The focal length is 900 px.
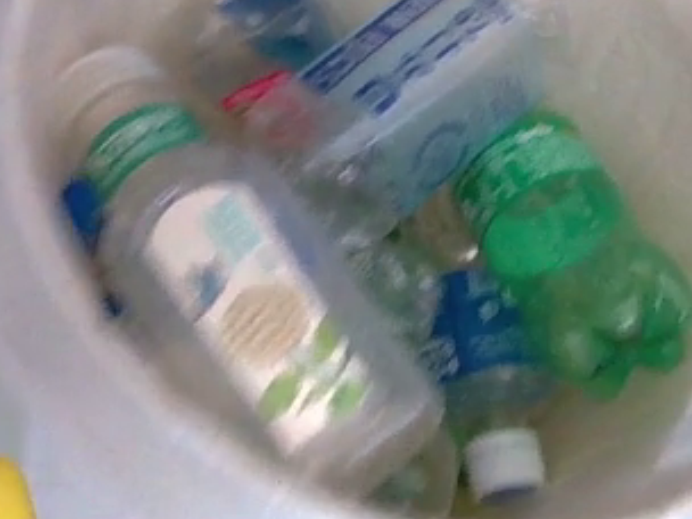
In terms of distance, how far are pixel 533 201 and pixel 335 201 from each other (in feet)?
0.257

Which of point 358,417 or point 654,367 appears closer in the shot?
point 358,417

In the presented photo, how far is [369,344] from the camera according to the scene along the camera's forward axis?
0.802 ft

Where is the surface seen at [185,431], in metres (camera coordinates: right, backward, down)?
(-0.034, -0.200, 0.037)

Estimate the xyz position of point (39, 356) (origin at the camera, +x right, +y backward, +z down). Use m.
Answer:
(-0.075, -0.227, 0.023)

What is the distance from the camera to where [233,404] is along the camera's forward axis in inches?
9.41

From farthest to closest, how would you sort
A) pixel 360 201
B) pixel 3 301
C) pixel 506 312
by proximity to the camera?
1. pixel 506 312
2. pixel 360 201
3. pixel 3 301

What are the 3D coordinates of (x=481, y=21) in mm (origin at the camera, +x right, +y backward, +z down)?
(49, -315, -86)

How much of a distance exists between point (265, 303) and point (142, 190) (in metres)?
0.056

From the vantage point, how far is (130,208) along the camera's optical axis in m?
0.267

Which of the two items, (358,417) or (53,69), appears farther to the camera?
(53,69)

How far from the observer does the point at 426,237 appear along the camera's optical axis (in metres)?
0.369

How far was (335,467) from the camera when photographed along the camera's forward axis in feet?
0.767

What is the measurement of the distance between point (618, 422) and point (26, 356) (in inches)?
8.27

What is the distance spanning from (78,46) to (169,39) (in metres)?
0.069

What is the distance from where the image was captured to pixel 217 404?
24.1 cm

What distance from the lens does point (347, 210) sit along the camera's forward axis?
0.320 meters

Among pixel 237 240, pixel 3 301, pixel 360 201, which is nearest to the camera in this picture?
pixel 3 301

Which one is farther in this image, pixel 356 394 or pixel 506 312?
pixel 506 312

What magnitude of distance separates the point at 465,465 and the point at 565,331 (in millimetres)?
79

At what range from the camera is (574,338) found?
317 mm

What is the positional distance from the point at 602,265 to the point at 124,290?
6.57 inches

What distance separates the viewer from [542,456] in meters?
0.359
